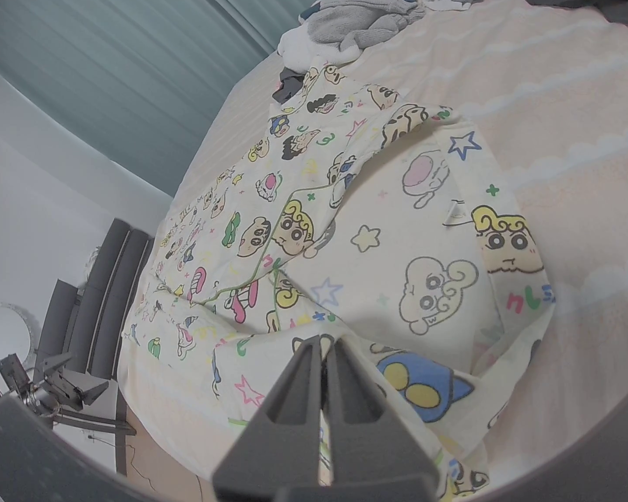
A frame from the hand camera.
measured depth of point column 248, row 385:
13 centimetres.
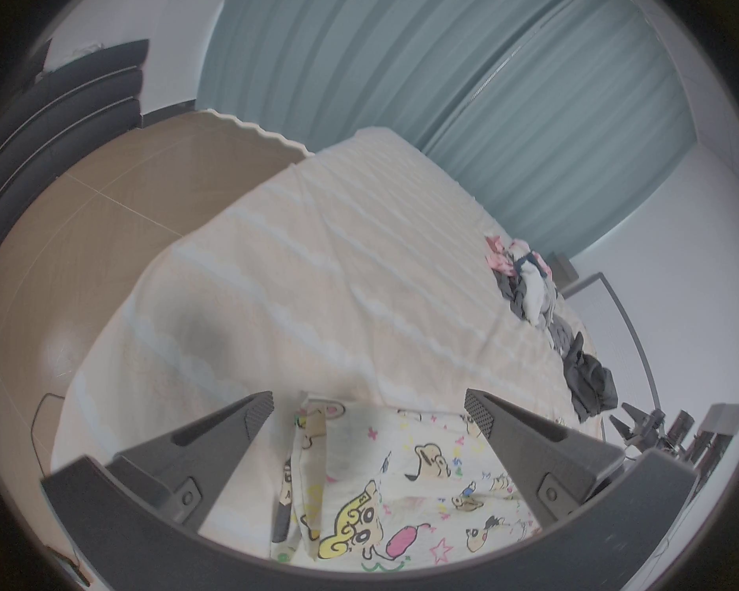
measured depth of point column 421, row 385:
20 centimetres.
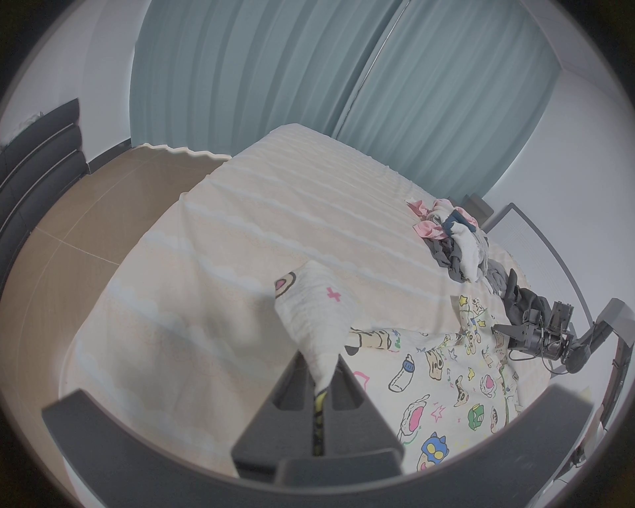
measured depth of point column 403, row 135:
102 centimetres.
